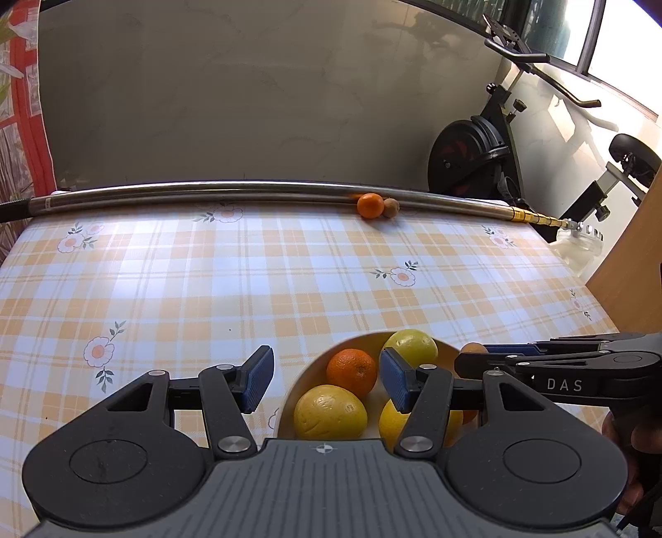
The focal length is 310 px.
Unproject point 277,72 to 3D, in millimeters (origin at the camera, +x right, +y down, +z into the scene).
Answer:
(-201, -862, 1067)

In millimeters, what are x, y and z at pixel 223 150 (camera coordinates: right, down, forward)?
(-465, -586, 1269)

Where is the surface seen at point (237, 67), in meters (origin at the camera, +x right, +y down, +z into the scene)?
(-0.358, -0.868, 1.011)

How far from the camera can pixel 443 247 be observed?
0.41 meters

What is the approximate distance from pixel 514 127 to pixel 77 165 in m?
2.10

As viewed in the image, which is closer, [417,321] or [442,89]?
[417,321]

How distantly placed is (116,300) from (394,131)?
145.8cm

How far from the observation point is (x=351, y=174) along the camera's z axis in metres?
1.51

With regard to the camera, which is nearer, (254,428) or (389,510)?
(389,510)

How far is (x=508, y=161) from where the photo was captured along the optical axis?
97.4 cm

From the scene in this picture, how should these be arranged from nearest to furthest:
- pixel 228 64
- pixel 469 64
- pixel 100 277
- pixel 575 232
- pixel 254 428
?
pixel 254 428 < pixel 100 277 < pixel 575 232 < pixel 228 64 < pixel 469 64

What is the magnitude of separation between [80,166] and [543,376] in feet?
5.58

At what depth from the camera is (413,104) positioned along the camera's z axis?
128.1 cm

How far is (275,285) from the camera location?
0.30 metres

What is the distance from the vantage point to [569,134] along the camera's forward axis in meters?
0.88

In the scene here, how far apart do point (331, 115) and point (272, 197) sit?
1070 mm

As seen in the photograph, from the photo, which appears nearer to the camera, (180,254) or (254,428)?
(254,428)

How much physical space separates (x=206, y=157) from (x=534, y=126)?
152.6 cm

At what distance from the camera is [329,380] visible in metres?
0.22

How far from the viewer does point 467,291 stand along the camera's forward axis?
353 millimetres

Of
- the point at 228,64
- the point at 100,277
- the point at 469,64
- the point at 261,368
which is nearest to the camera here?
the point at 261,368

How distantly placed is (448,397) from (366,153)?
1.52 meters

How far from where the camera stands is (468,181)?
1166 mm
